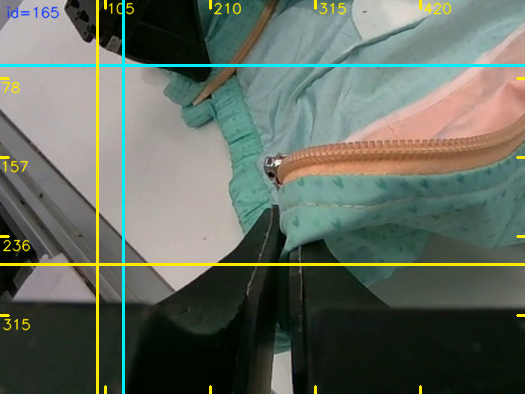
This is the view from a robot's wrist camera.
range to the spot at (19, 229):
44 cm
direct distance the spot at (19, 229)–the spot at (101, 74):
16 cm
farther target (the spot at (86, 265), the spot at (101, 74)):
the spot at (101, 74)
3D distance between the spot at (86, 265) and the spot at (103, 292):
4 cm
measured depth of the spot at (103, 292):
35 cm
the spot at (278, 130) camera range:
30 cm
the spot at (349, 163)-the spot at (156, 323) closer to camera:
the spot at (156, 323)
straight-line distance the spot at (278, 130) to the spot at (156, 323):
26 cm
